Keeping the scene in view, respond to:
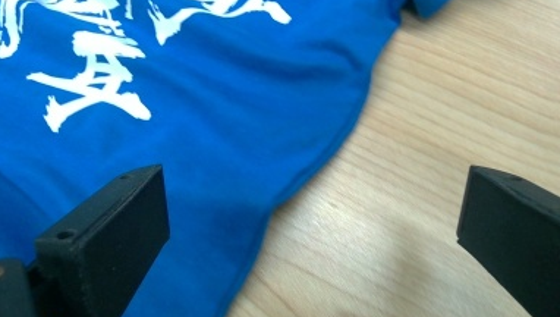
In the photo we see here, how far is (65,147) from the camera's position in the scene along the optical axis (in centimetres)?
14.3

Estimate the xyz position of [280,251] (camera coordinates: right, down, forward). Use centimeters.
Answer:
(0.0, 3.6, 12.4)

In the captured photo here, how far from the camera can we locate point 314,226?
127mm

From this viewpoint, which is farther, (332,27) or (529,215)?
(332,27)

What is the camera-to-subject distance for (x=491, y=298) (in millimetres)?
113

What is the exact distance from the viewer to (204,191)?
133mm

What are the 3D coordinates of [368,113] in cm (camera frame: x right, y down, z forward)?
(4.1, -2.0, 14.5)

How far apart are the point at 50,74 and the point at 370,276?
177 mm

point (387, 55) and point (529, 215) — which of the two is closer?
point (529, 215)

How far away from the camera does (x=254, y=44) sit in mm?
157

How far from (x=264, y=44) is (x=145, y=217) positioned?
0.108m

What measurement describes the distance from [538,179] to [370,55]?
9.0 cm

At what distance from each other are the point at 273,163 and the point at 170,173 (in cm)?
4.4

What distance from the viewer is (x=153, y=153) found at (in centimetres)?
14.0

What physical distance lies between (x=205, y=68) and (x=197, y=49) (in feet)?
0.042

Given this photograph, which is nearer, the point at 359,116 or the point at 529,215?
the point at 529,215

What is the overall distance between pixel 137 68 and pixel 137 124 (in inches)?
1.21

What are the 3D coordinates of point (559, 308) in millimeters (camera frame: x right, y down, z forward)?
(56, 30, 63)

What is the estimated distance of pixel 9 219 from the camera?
0.115 m

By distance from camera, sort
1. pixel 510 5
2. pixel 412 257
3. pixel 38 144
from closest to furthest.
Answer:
pixel 412 257 < pixel 38 144 < pixel 510 5

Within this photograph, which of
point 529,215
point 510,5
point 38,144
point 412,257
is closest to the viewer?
point 529,215

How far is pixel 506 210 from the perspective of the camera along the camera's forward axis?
7.5 cm

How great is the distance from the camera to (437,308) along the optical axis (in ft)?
0.371
